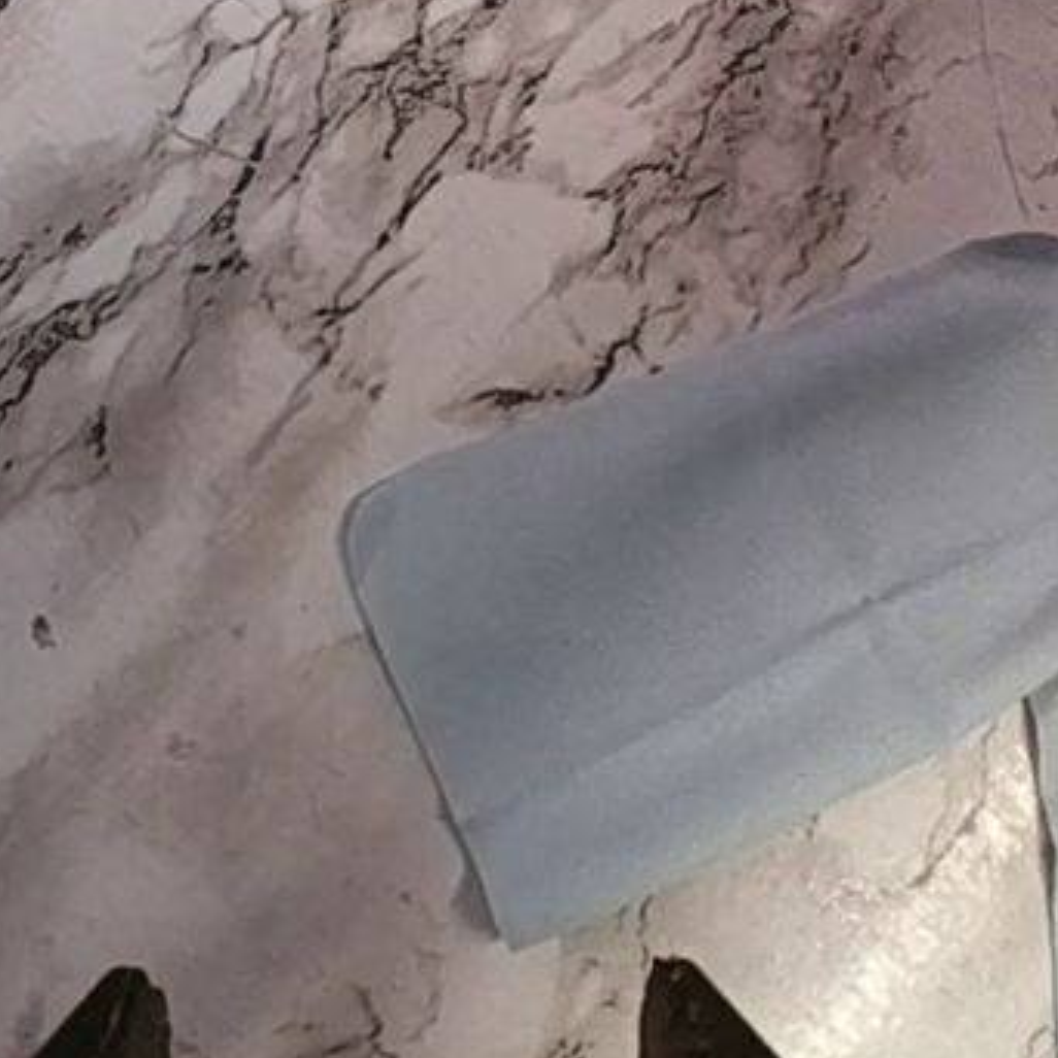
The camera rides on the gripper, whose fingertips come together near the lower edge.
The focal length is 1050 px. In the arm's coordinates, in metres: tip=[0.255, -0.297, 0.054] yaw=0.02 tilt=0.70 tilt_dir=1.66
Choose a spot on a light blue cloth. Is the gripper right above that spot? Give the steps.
Light blue cloth: at (685, 607)
Where the gripper would land: (421, 937)
Offset right in the picture: about 0.039 m
Offset up in the picture: about 0.045 m
Picture right, in the arm's axes = (cos(yaw), sin(yaw)) = (cos(0.02), sin(0.02)) = (1.000, 0.020)
Picture up, in the arm's axes = (-sin(yaw), cos(yaw)) = (-0.020, 1.000)
Move = offset right * picture right + offset up * picture up = 0.039 * (1.000, 0.020) + 0.045 * (-0.020, 1.000) = (0.038, 0.046) m
New position = tip + move = (0.255, -0.297) + (0.038, 0.046) = (0.293, -0.251) m
Distance to move = sqrt(0.038^2 + 0.046^2) = 0.060 m
Lined up (within 0.02 m)? 0.060 >= 0.02, so no
